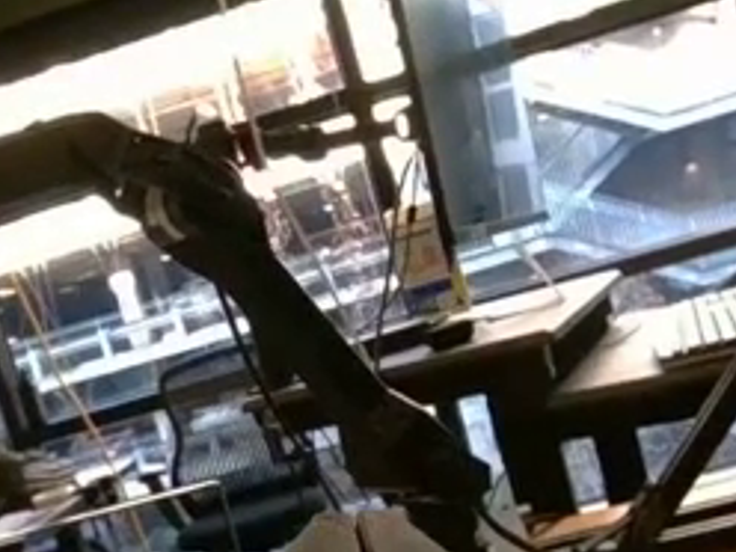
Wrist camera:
Query: What's the distance to pixel (221, 503) from the camera position, in meters? No need to be exact.
Result: 2.8 m
Query: What distance is there between pixel (221, 503) and pixel (514, 405), in meters? No need to be exact.
Result: 1.7 m
Query: Next, the distance between pixel (642, 143) and pixel (274, 46). [meters] No need to be exact.
Result: 1.3 m
Query: From the camera's point of view, which is nearer: pixel (514, 405) or pixel (22, 185)?
Result: Pixel (22, 185)
Query: Quick one: depth of pixel (197, 48), in meters? No need to be exact.
Result: 3.3 m
Query: Tell me if pixel (274, 46) is nearer to the camera than 1.4 m.
Result: No
